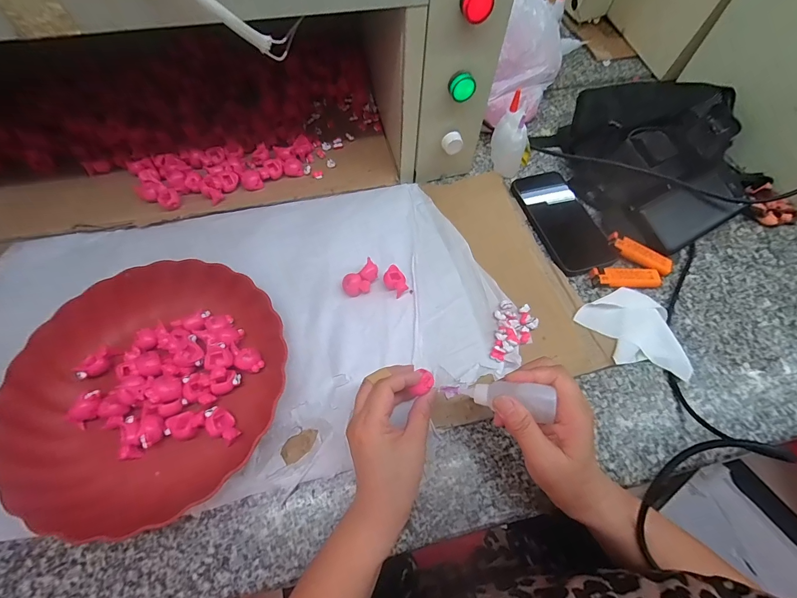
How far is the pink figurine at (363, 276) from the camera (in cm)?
40.6
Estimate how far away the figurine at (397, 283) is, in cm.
40.5
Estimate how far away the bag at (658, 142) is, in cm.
50.7
